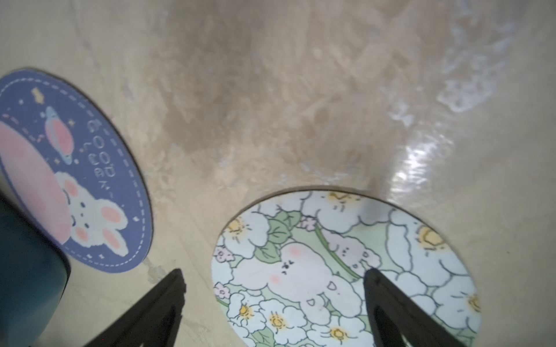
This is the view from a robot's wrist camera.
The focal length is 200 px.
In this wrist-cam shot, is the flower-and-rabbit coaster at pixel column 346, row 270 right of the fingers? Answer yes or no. Yes.
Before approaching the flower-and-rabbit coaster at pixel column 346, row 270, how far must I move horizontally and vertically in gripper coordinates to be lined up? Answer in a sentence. You'd move 4.8 cm right and 2.8 cm down.
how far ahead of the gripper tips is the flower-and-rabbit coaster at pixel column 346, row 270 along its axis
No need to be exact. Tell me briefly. Roughly 1 inch ahead of the tips.
